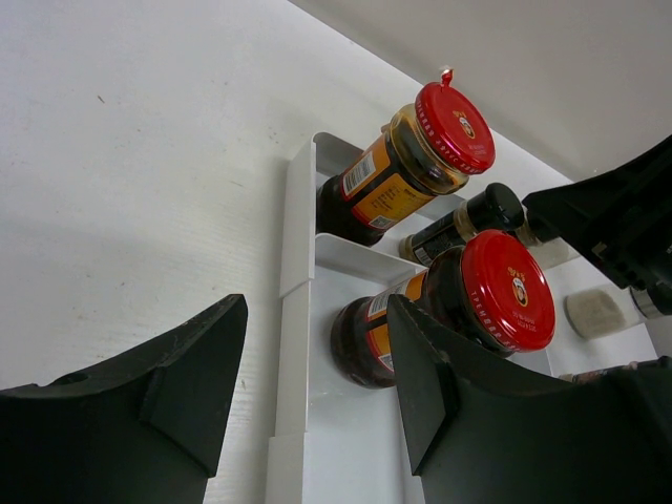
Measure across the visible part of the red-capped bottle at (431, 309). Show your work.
True size ≈ 14.0 cm
Endpoints: (330, 334), (546, 281)
Apparent size = √((546 - 330)² + (334 - 281)²) = 222 px
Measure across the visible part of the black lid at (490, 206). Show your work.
True size ≈ 4.3 cm
Endpoints: (467, 206), (521, 206)
Apparent size = 521 - 467 = 54 px
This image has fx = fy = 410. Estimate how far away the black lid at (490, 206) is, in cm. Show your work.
Depth = focal length × true size / apparent size = 410 × 4.3 / 54 = 32.6 cm
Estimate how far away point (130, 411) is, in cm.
6.8
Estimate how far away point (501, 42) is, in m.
0.530
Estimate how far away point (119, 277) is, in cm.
23.8
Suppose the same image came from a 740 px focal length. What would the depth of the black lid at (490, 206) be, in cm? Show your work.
Depth = focal length × true size / apparent size = 740 × 4.3 / 54 = 58.9 cm
